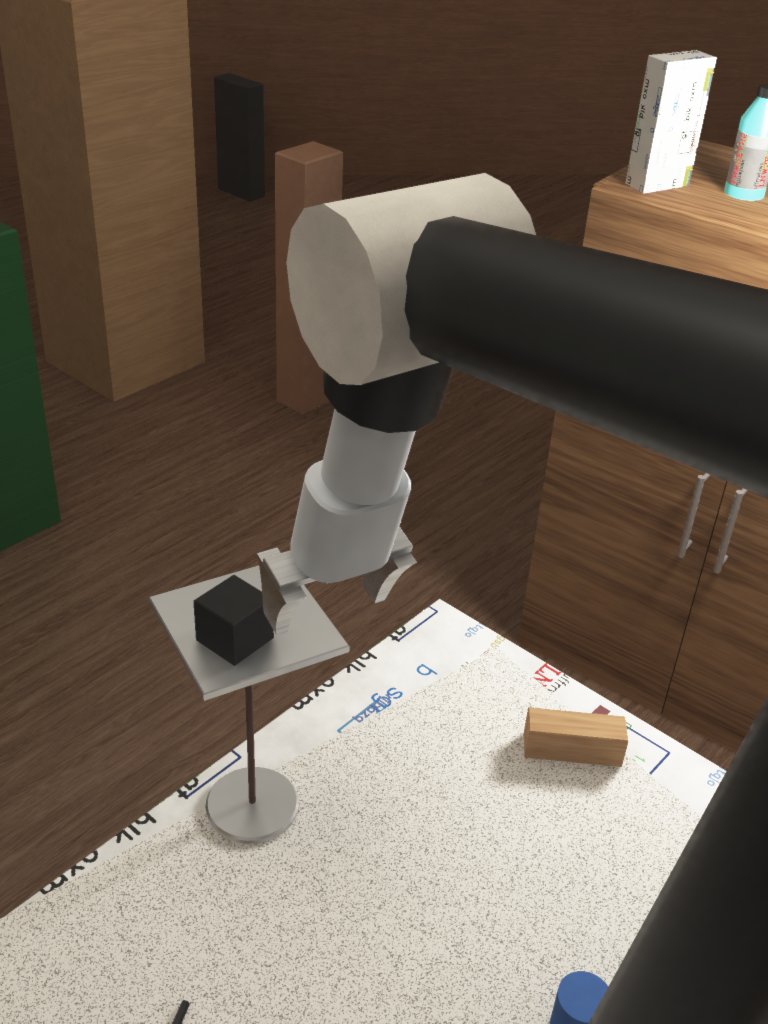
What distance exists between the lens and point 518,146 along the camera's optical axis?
13.586 ft

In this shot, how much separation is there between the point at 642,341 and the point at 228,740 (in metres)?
1.614

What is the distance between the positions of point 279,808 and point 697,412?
0.756 m

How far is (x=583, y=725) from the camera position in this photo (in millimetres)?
1073

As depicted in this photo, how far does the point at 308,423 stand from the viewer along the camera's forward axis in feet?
8.866

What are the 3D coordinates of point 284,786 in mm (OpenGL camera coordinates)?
(-92, -254, -1033)

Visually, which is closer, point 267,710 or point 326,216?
point 326,216

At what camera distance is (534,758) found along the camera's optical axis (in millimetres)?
1084

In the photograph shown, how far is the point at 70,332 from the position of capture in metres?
2.730

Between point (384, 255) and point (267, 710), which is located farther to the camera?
point (267, 710)

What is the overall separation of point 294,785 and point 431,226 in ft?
2.262

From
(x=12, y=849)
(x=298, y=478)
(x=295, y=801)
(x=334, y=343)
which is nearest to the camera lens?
(x=334, y=343)

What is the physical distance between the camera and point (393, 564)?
0.673 meters

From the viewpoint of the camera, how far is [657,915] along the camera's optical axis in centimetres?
45.3

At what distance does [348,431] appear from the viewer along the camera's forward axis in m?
0.567

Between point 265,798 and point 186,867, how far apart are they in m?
0.095

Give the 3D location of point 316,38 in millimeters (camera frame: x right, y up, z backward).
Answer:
(-230, 1615, -3809)
